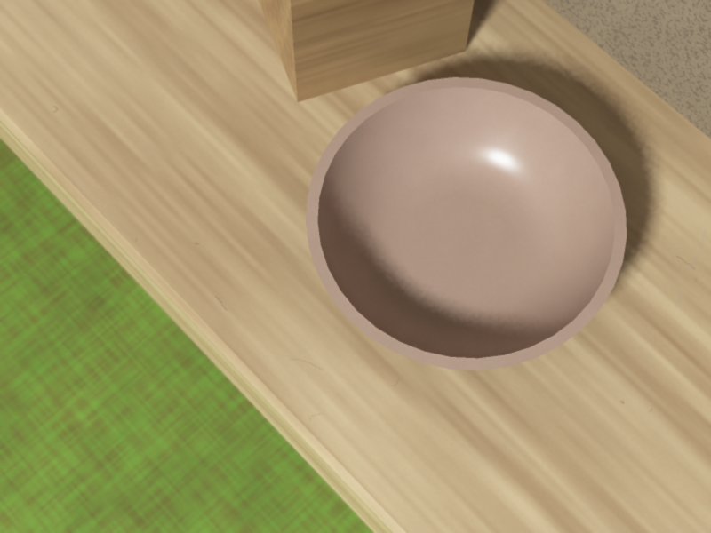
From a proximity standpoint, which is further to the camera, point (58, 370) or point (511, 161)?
point (58, 370)

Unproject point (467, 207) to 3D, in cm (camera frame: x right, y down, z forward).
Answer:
(3.0, -1.6, 32.6)

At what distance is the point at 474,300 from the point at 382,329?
31mm

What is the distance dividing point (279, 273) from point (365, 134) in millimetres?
44

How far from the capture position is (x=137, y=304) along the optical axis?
101.5 centimetres

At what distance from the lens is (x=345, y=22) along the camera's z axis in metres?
0.313

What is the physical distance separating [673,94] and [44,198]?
0.799m

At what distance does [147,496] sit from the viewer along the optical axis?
3.132 feet

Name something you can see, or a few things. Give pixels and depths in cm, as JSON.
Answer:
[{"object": "bowl", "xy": [466, 223], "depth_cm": 32.4}]

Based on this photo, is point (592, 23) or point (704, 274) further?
point (592, 23)

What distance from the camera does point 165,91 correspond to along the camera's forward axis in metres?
0.343

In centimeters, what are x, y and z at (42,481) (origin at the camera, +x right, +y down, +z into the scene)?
(-24.9, 17.1, 95.9)

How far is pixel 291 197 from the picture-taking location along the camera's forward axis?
331 mm

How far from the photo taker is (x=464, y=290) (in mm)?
317

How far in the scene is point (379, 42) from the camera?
12.91 inches

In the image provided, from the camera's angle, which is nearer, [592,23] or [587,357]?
[587,357]

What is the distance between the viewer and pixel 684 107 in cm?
33.8

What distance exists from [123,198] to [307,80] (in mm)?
60
